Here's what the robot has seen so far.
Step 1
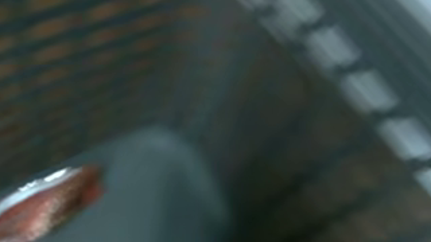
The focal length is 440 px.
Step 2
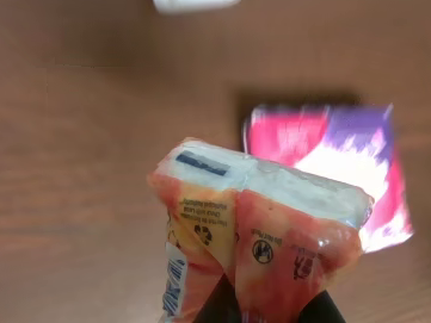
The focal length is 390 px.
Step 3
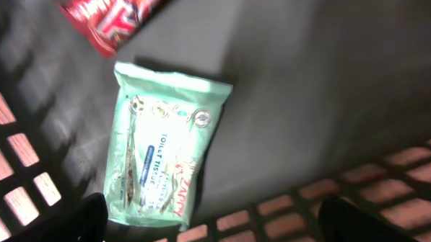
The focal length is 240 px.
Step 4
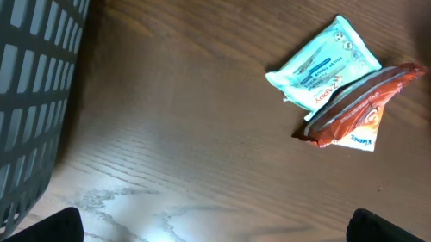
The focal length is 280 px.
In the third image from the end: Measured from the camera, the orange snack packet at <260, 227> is 7.8 cm away.
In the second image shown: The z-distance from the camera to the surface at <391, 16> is 39.8 cm.
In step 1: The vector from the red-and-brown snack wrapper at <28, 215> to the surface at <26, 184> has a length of 2.7 cm.
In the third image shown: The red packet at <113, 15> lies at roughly 16.0 cm from the camera.
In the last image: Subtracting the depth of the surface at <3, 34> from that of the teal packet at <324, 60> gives 19.8 cm.
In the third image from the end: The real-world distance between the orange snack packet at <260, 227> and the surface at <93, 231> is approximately 26.8 cm.
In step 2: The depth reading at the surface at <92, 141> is 33.0 cm.
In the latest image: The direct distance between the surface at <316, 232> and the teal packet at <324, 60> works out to 23.9 cm.
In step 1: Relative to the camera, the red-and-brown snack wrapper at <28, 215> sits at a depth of 35.8 cm.
